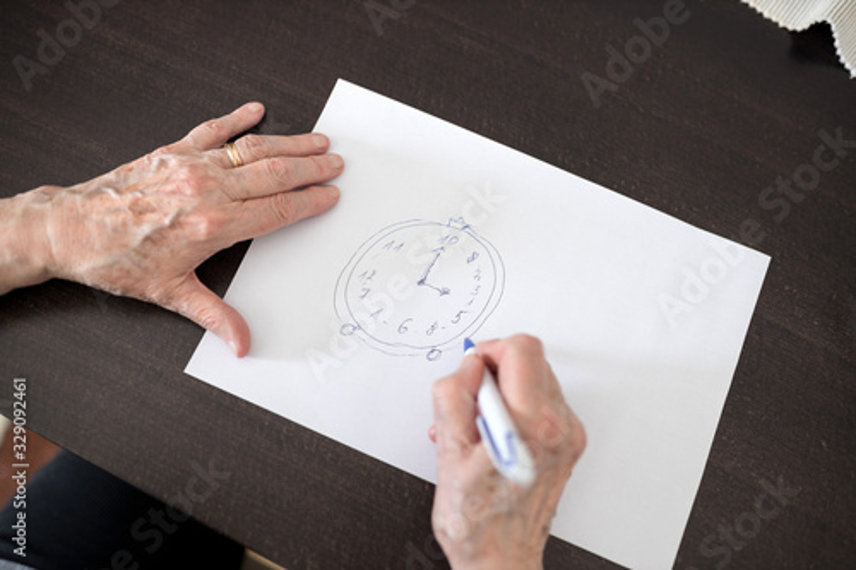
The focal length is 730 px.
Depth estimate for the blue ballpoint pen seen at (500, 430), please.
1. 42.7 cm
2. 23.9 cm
1. 42.7 cm
